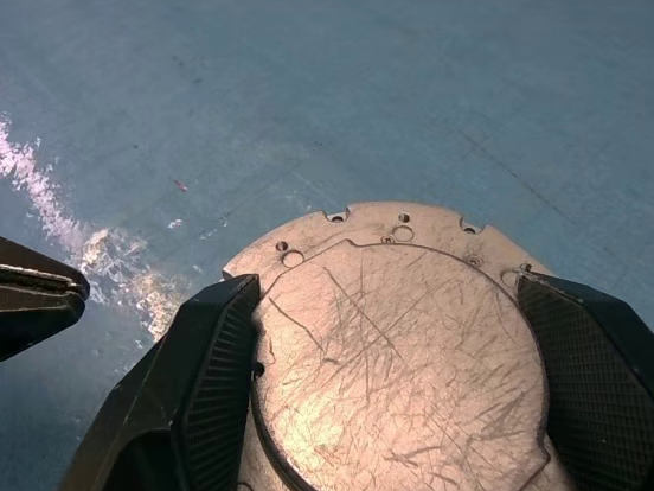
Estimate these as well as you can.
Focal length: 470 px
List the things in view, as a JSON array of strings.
["round scratched metal part", "black ridged gripper fingers", "dark pointed part at left edge", "worn blue surface"]
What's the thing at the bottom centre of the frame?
It's a round, scratched metal part with small holes around its rim.
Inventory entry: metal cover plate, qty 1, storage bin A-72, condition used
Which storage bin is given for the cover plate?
Bin A-72
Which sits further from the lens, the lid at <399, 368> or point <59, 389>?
point <59, 389>
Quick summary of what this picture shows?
Black ridged gripper fingers are on either side of a round, scratched metal part, with a scuffed blue surface behind it.
